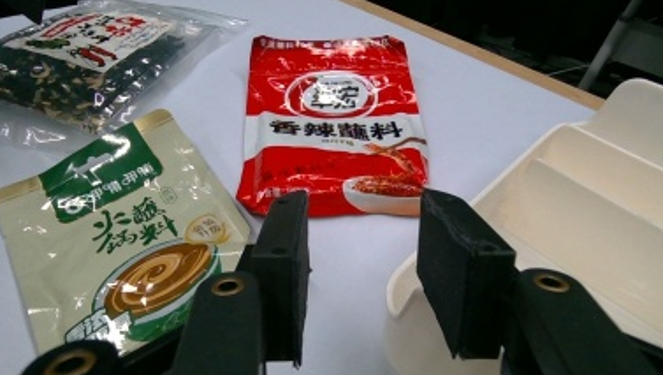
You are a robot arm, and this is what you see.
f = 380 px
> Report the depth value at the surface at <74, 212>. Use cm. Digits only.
25.3
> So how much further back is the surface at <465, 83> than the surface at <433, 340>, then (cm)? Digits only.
26.2
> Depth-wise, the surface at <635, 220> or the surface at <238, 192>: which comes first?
surface at <635, 220>
